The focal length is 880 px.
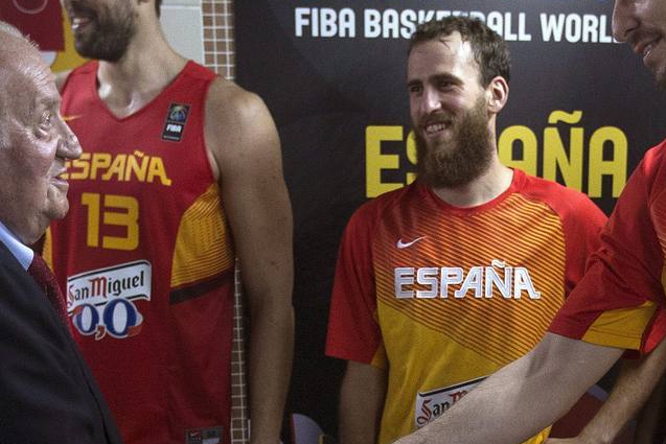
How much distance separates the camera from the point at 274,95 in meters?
2.34

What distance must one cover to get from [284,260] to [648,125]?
1050 mm

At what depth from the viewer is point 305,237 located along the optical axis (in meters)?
2.37

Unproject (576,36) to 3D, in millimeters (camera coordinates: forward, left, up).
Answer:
(2314, -653, 501)

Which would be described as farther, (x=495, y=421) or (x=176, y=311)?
(x=176, y=311)

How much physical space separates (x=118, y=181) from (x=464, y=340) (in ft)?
2.88

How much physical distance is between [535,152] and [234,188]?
0.81 metres

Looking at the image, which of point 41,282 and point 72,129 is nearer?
point 41,282

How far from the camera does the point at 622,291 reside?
58.9 inches

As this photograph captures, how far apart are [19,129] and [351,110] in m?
1.07

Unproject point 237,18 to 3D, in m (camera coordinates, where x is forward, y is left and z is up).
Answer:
(2.34, 0.23, 0.52)

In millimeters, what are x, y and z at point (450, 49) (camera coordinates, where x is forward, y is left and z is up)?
(2063, -277, 403)

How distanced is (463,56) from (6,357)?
4.09 ft

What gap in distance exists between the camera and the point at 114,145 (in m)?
2.17

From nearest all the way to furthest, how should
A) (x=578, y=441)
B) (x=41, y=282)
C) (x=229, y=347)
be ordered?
(x=41, y=282) < (x=578, y=441) < (x=229, y=347)

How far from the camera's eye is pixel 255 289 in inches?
85.3

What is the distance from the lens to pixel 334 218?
2364 mm

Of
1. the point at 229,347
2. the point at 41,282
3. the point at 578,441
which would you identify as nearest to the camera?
the point at 41,282

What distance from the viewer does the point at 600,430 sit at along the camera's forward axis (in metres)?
1.86

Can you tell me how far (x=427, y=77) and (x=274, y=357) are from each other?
76 centimetres

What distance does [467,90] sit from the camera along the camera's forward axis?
6.73 ft

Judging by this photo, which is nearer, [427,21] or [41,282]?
[41,282]

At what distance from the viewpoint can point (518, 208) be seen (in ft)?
6.61
